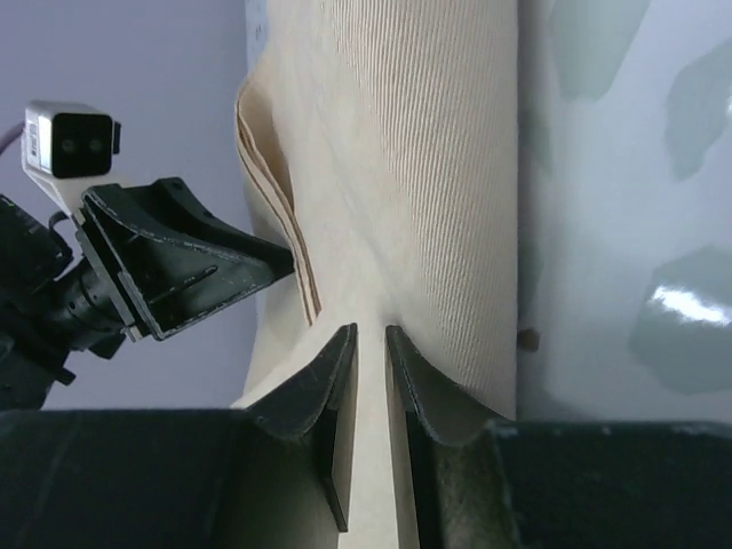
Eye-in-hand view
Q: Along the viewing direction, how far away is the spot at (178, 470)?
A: Maybe 1.2 inches.
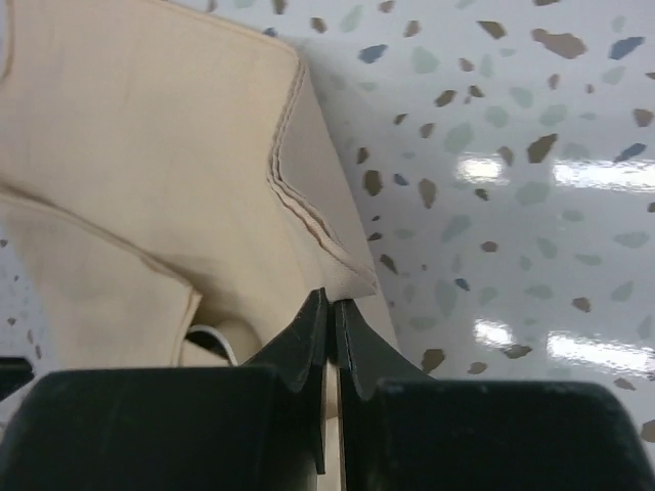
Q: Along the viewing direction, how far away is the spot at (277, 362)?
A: Maybe 3.2 inches.
